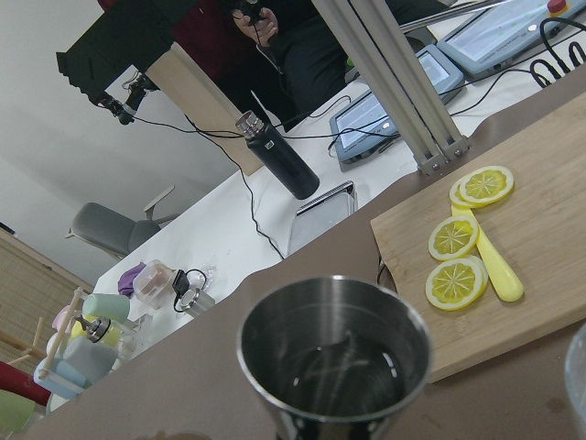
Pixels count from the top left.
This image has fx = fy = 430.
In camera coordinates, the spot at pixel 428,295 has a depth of 43.1 centimeters.
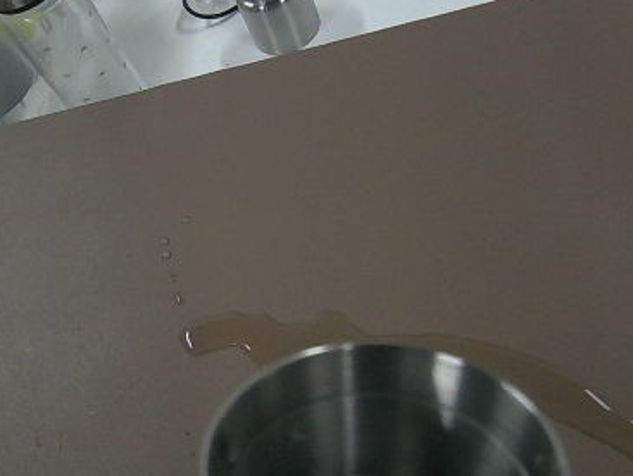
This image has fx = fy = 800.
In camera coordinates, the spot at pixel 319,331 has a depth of 37.0 centimeters.
